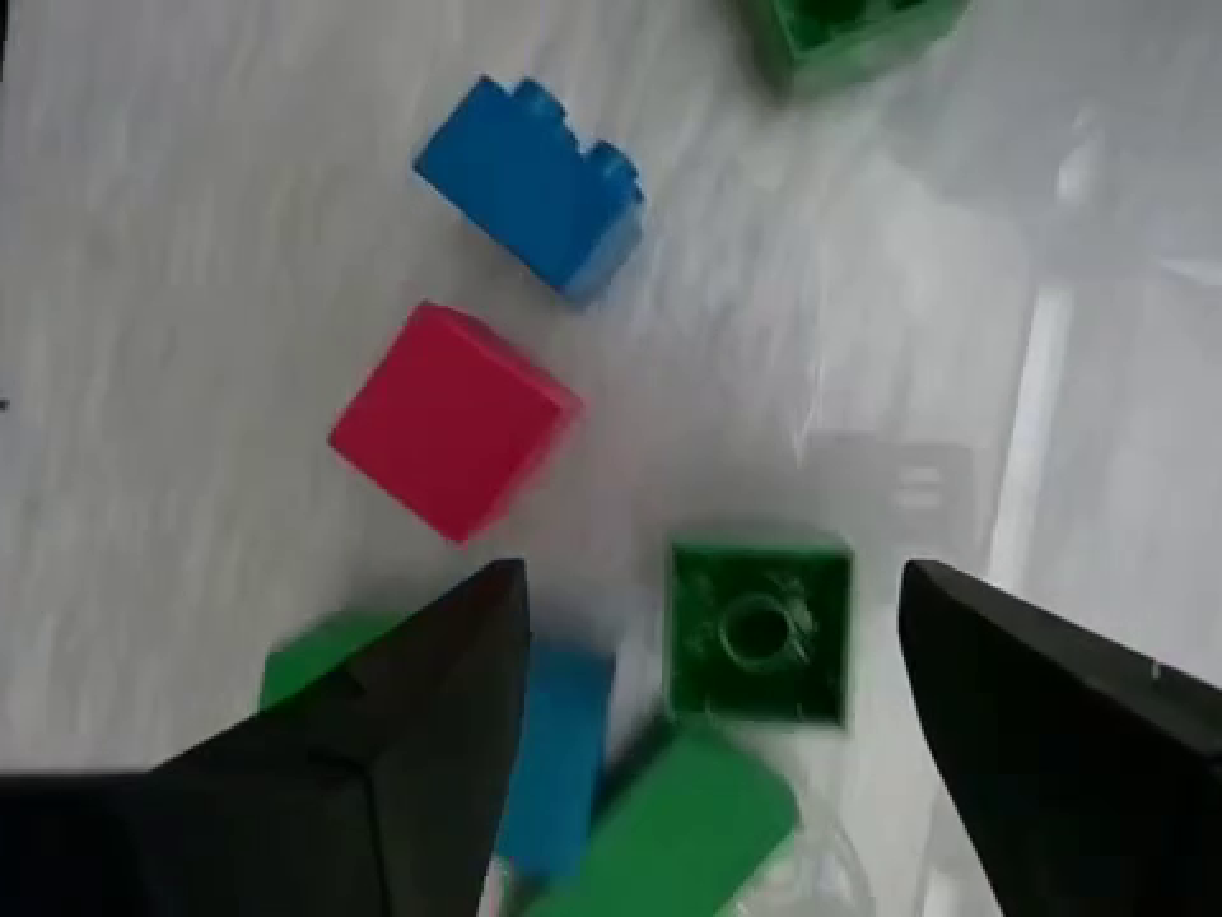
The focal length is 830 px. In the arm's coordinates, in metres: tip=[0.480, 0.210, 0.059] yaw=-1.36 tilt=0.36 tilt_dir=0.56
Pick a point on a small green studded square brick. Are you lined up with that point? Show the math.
Small green studded square brick: pixel (757, 627)
Spot straight below the gripper: (717, 565)
Gap right in the image ≈ 0.007 m
Gap up in the image ≈ -0.011 m
Image right, in the arm's axes = (cos(yaw), sin(yaw)) = (cos(-1.36), sin(-1.36)) = (0.209, -0.978)
Image up, in the arm's axes = (-sin(yaw), cos(yaw)) = (0.978, 0.209)
Move = gap right × image right + gap up × image up = 0.007 × (0.209, -0.978) + (-0.011) × (0.978, 0.209) = (-0.009, -0.009) m
New position = tip + move = (0.480, 0.210) + (-0.009, -0.009) = (0.471, 0.201) m
Distance to move = √((-0.009)² + (-0.009)²) = 0.013 m
Lined up (within 0.02 m)? 0.013 < 0.02, so yes
